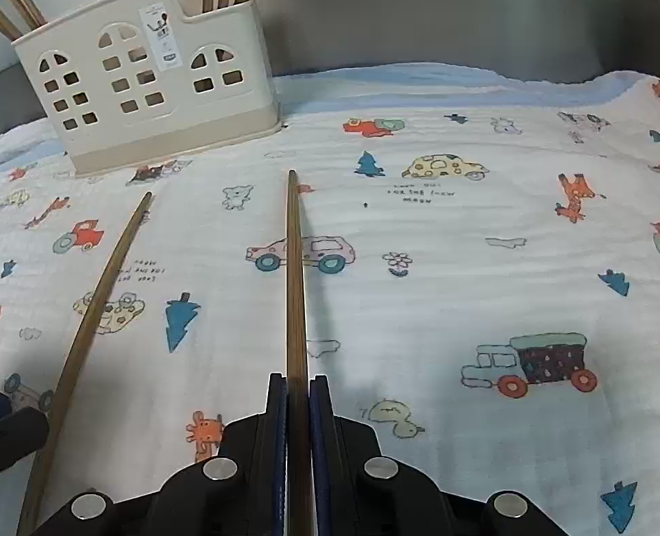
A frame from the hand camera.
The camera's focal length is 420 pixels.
depth at the surface at [548, 225]: 8.1 inches.
depth at the surface at [52, 34]: 8.9 inches.
depth at the surface at [262, 318]: 7.3 inches.
depth at the surface at [352, 464]: 3.3 inches.
depth at the surface at [181, 500]: 2.6 inches.
depth at the surface at [638, 143]: 10.1 inches.
